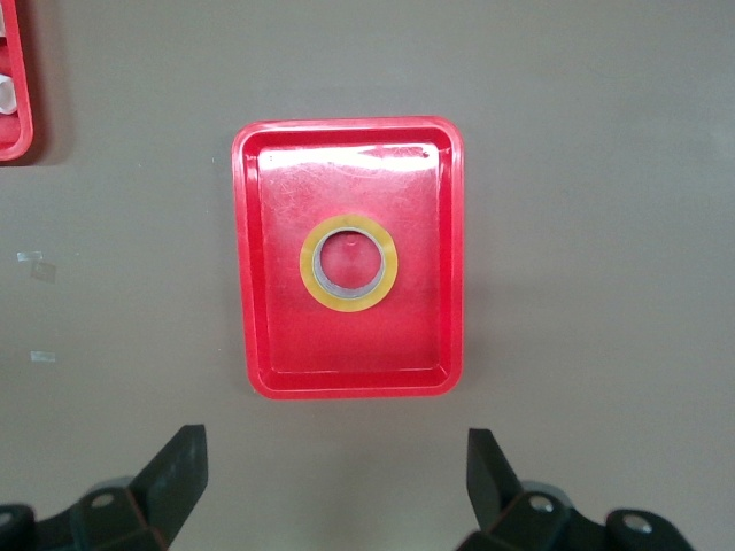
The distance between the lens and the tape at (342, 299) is 511 mm.
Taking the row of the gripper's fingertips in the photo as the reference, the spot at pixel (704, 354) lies above it.
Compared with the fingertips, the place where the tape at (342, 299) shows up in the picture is higher.
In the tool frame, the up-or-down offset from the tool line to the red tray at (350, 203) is 105 mm up.
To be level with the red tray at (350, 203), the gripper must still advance 395 mm.
